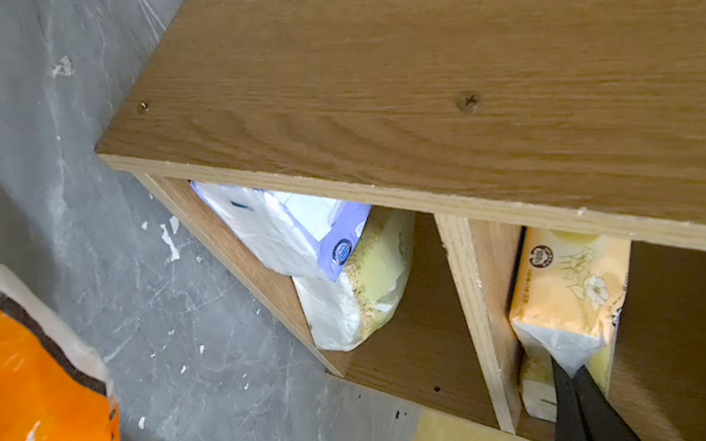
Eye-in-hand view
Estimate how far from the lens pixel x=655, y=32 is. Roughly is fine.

7 in

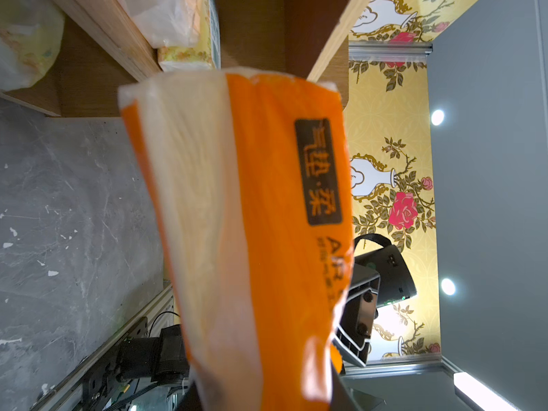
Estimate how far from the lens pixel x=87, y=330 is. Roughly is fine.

14 in

